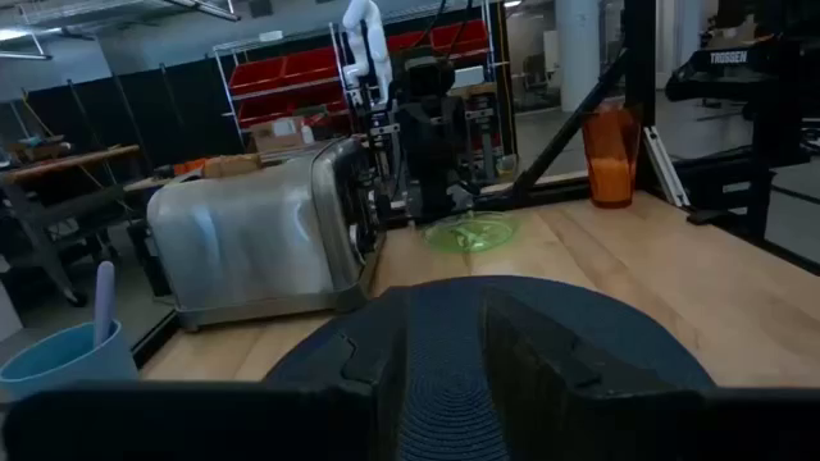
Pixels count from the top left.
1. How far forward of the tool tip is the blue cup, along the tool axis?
About 162 mm.
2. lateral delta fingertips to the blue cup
Left: 256 mm.
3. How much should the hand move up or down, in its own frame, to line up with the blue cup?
Down: 145 mm.
